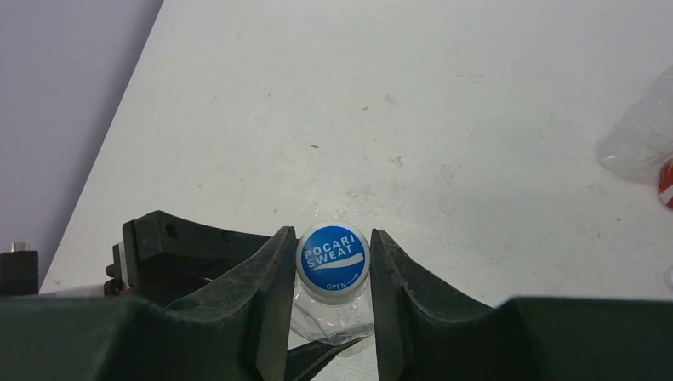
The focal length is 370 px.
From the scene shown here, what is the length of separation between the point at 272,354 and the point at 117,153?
2.176 feet

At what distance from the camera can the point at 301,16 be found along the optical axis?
61.5 cm

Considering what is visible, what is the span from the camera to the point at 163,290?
16.6cm

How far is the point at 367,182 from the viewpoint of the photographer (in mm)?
516

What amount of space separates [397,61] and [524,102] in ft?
0.614

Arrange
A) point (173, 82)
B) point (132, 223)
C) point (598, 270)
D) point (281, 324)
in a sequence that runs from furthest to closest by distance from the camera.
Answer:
1. point (173, 82)
2. point (598, 270)
3. point (132, 223)
4. point (281, 324)

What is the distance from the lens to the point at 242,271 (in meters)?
0.097

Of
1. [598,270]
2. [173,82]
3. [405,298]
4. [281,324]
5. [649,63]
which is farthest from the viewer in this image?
[173,82]

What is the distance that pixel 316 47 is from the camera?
0.592m

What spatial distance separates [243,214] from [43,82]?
0.372 meters

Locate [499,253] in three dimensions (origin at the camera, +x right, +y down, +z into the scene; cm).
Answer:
(20.0, 7.7, 45.1)

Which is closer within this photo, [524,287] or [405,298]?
[405,298]

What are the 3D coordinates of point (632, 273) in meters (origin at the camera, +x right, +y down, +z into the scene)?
(0.335, 0.094, 0.410)

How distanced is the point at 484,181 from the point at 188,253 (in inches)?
15.94

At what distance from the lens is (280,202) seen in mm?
542

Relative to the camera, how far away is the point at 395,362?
8.4cm

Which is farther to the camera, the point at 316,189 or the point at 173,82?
the point at 173,82

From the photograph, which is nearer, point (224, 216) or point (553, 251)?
point (553, 251)

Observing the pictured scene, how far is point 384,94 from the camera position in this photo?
1.780 ft

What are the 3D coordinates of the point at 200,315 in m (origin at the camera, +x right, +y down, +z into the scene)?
(-0.024, 0.022, 0.065)

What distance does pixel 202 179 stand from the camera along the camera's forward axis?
585 mm

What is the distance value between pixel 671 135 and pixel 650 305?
1.331 ft

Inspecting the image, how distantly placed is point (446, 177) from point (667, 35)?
333 mm
